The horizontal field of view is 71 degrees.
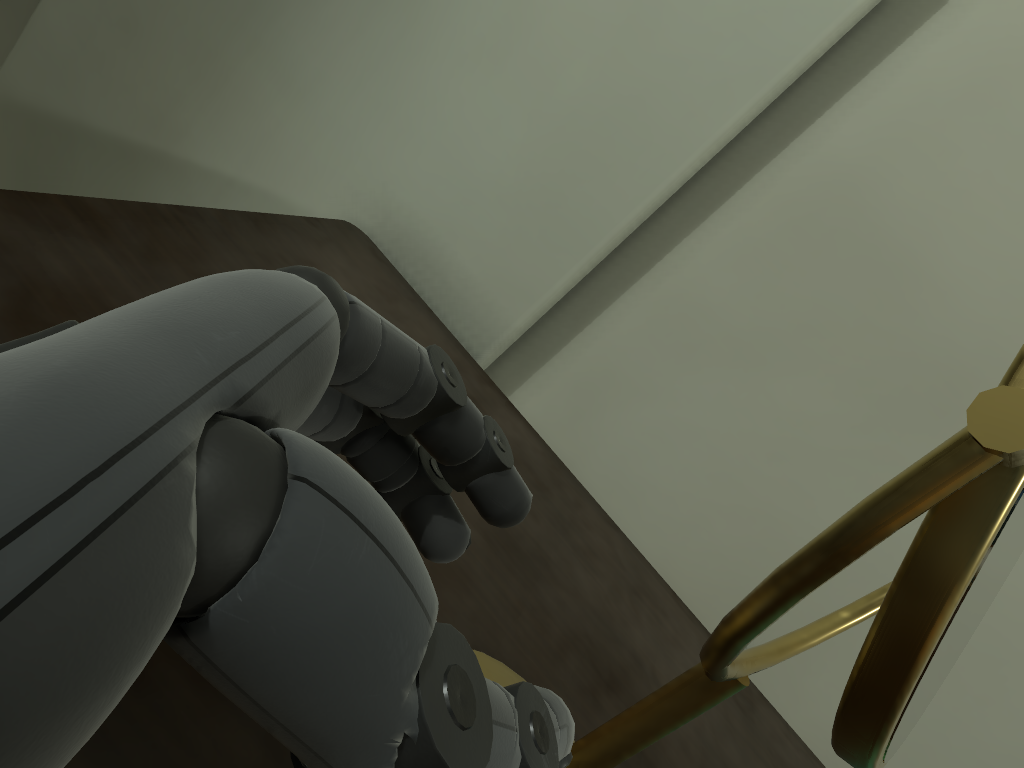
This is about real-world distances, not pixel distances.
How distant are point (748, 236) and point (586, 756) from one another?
38.3cm

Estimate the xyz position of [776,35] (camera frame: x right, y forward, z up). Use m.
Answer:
(0.161, 0.435, 0.213)

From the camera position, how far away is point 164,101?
0.568m

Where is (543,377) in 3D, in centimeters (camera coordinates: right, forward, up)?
(2.5, 56.2, 0.5)

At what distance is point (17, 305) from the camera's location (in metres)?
0.237

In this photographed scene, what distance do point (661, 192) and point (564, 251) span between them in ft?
0.247

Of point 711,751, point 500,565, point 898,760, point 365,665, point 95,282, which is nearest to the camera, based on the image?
point 365,665

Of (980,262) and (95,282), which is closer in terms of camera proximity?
(95,282)

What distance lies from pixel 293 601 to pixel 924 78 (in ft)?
1.704

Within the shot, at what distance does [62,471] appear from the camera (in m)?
0.063

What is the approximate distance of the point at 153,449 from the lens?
0.072m

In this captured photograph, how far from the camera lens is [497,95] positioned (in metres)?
0.490

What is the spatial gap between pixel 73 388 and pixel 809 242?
49.7 cm

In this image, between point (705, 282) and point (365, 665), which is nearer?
point (365, 665)

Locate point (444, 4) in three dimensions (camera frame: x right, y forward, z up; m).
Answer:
(-0.046, 0.490, 0.261)

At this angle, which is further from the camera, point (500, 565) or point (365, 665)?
point (500, 565)

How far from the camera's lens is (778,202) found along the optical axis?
19.35 inches

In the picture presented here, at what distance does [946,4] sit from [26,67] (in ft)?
2.295

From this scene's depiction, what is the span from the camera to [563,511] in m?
0.450

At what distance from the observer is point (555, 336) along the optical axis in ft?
1.817

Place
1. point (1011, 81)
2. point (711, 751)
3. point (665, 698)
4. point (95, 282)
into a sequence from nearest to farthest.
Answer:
point (665, 698) → point (95, 282) → point (711, 751) → point (1011, 81)

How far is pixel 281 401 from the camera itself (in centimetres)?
10.1

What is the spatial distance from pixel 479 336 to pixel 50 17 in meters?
0.449
